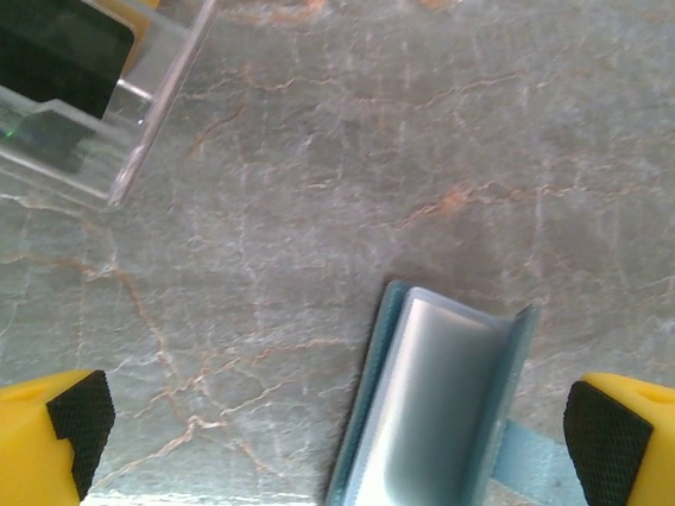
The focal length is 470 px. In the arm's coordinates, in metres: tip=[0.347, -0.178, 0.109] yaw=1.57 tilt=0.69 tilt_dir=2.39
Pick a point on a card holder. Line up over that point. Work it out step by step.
Card holder: at (434, 411)
Spot straight below the gripper: (217, 321)
Offset right in the image ≈ 0.099 m
Offset up in the image ≈ -0.050 m
Image right, in the arm's axes = (cos(yaw), sin(yaw)) = (cos(1.57), sin(1.57)) = (0.001, 1.000)
Image up, in the arm's axes = (-sin(yaw), cos(yaw)) = (-1.000, 0.001)
Move = offset right × image right + offset up × image up = 0.099 × (0.001, 1.000) + (-0.050) × (-1.000, 0.001) = (0.050, 0.099) m
Goal = tip + move = (0.347, -0.178) + (0.050, 0.099) = (0.397, -0.079) m
Length of the move = √(0.050² + 0.099²) = 0.111 m
Lined up already (within 0.02 m)? 0.111 ≥ 0.02, so no
